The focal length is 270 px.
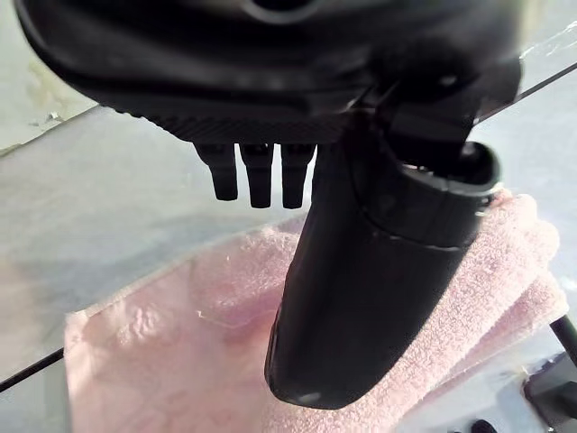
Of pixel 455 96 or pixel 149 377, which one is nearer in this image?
pixel 455 96

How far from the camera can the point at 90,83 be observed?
1.92 inches

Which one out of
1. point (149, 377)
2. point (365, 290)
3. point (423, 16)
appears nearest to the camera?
point (423, 16)

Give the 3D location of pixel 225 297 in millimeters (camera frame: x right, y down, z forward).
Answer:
(-60, 56, 215)

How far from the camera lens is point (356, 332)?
0.221 ft

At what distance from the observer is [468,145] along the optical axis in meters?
0.054

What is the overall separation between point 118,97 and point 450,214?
65mm

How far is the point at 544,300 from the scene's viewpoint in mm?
184

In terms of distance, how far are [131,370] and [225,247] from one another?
116mm

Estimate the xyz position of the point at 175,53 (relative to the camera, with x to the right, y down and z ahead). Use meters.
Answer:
(-0.020, -0.027, 0.043)

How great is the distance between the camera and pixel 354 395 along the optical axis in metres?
0.085

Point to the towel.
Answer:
(180, 346)

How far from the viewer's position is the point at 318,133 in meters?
0.062

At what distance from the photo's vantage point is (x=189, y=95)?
0.050m

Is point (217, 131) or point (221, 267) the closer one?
point (217, 131)

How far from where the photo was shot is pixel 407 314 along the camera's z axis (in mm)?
63

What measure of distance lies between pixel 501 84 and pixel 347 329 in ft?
0.197

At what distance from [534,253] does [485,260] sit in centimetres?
3.5
